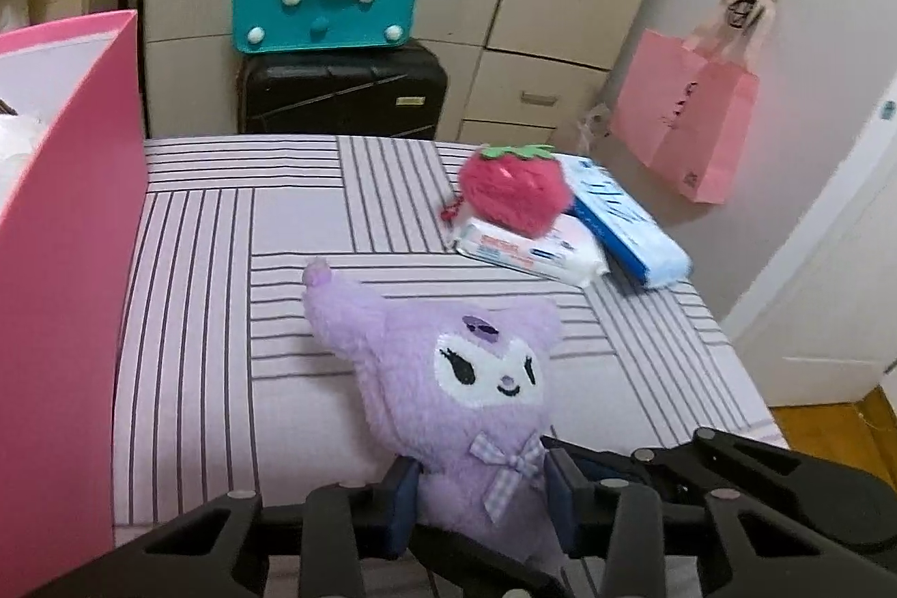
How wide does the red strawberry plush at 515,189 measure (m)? 0.061 m
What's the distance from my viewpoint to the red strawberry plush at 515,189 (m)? 0.243 m
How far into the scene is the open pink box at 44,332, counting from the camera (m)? 0.099 m
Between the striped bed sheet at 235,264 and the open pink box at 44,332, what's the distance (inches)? 5.1 in
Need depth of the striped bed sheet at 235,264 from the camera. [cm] 22.5 cm
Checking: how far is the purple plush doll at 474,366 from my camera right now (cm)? 15.6 cm
